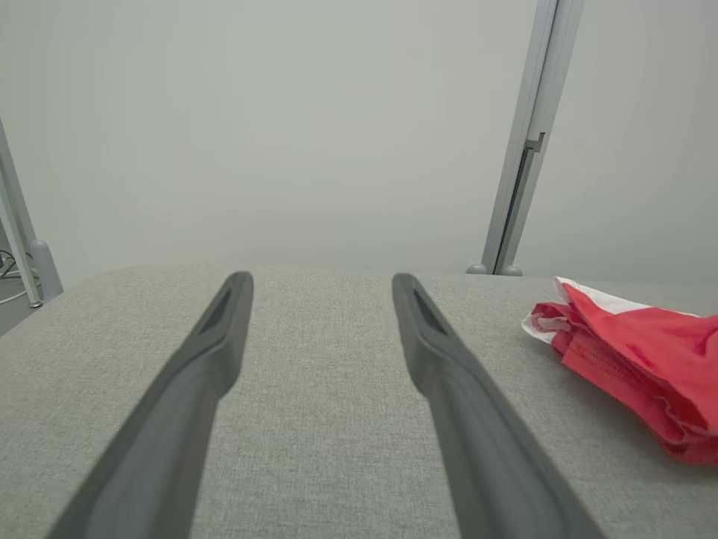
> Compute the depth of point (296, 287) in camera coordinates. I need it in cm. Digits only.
41.0
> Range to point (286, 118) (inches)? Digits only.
25.2
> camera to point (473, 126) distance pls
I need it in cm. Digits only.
64.4
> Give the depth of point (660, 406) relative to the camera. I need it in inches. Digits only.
8.8
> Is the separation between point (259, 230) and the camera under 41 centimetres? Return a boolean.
False
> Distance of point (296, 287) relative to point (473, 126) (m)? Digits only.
0.449
